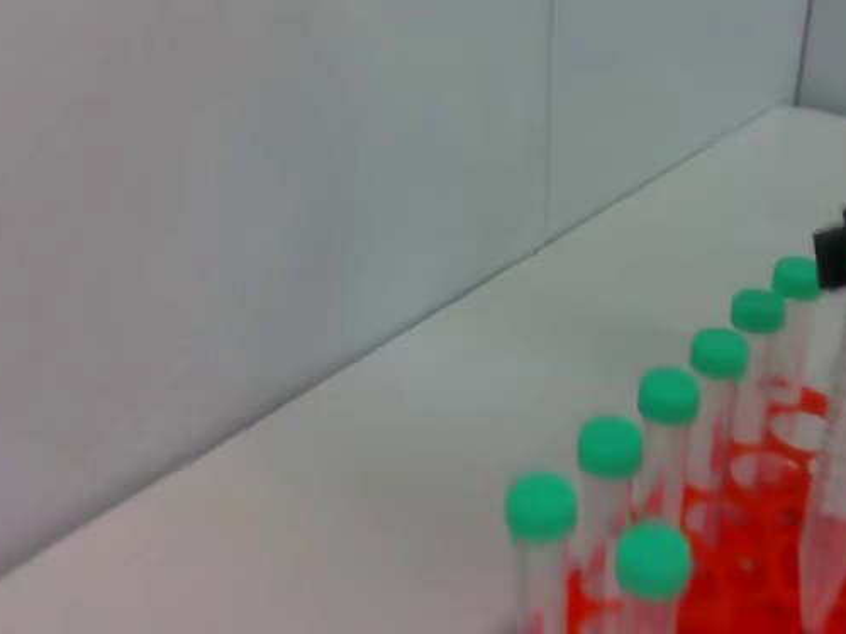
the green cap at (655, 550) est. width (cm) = 2
